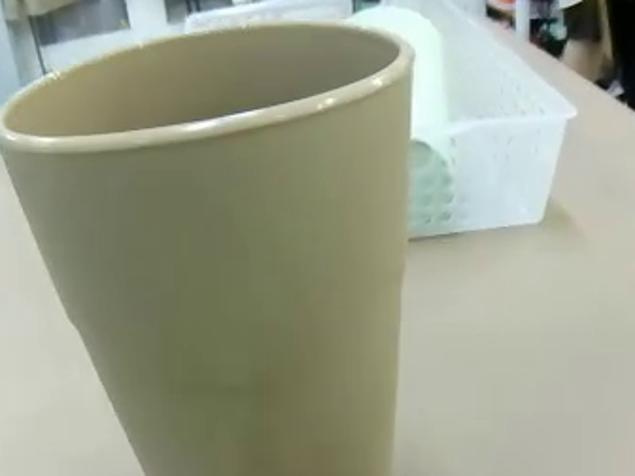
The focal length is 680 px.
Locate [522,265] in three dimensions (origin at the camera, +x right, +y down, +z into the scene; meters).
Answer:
(0.109, 0.013, 0.356)

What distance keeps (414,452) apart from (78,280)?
166 mm

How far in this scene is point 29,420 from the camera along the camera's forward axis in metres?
0.282

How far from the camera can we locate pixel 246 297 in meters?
0.119

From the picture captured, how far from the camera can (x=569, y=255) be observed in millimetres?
361

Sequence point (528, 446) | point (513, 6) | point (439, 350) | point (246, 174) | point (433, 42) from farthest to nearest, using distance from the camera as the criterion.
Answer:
1. point (513, 6)
2. point (433, 42)
3. point (439, 350)
4. point (528, 446)
5. point (246, 174)

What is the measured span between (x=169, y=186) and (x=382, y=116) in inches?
1.57

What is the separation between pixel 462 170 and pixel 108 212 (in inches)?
10.85

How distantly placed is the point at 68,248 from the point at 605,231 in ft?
1.107

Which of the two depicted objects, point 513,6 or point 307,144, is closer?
point 307,144

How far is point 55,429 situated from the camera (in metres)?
0.276

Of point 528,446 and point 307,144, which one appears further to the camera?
point 528,446

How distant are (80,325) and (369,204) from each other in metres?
0.065

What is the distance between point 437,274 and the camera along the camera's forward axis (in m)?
0.355

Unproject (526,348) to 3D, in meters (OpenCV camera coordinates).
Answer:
(0.094, 0.048, 0.295)

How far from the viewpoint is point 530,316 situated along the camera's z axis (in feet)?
1.037

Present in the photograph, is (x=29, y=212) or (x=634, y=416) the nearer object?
(x=29, y=212)

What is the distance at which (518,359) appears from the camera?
288 mm

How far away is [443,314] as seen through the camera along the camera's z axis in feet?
1.060

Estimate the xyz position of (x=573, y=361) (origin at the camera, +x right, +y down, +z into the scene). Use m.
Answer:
(0.113, 0.052, 0.285)

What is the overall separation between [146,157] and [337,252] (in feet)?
0.128

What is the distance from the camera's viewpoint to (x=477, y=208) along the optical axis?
379 mm

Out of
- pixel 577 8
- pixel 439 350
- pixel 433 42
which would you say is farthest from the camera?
pixel 577 8
